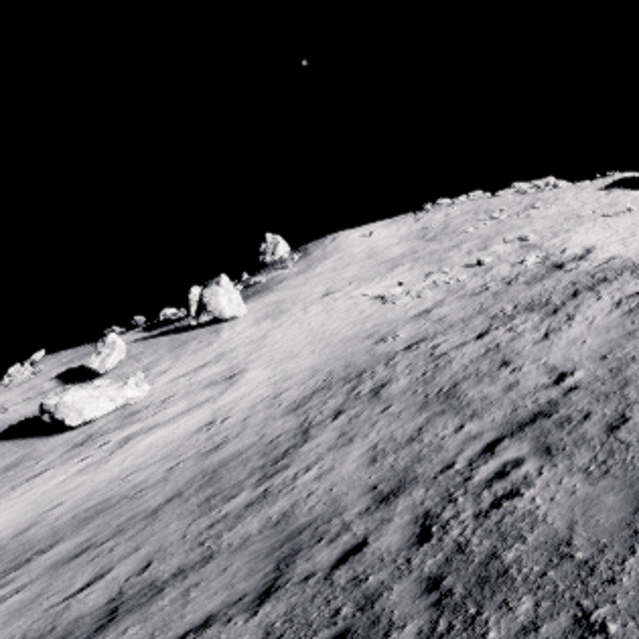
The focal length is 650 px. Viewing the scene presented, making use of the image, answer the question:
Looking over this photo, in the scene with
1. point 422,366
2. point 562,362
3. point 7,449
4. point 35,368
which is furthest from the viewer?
point 35,368

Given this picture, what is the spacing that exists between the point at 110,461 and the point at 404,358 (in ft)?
30.0

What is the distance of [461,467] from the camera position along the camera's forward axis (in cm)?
987

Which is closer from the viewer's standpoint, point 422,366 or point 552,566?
point 552,566

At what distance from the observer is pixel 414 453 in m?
11.7

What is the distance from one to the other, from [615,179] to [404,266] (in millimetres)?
24700

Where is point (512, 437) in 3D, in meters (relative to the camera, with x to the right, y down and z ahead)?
(3.16, 1.92, 10.24)

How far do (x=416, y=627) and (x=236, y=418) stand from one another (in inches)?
573

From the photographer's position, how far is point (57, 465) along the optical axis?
22.5m

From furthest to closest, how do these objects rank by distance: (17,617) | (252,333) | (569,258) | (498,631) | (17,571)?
(252,333) → (569,258) → (17,571) → (17,617) → (498,631)

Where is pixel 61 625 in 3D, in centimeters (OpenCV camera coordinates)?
(-375, 463, 1106)

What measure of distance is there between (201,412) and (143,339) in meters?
19.1

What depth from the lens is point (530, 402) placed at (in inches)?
459

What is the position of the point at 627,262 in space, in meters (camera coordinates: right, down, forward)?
(11.58, -2.11, 22.58)

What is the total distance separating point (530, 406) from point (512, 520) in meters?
4.38

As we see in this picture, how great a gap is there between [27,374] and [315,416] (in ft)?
162

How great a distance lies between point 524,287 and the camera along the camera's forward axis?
25.1 meters

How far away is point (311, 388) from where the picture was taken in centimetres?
2025

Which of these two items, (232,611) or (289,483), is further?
(289,483)

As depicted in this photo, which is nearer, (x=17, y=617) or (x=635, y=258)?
(x=17, y=617)

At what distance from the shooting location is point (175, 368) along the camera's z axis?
30.7 meters

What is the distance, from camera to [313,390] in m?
19.9

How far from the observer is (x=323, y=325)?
30.5 metres
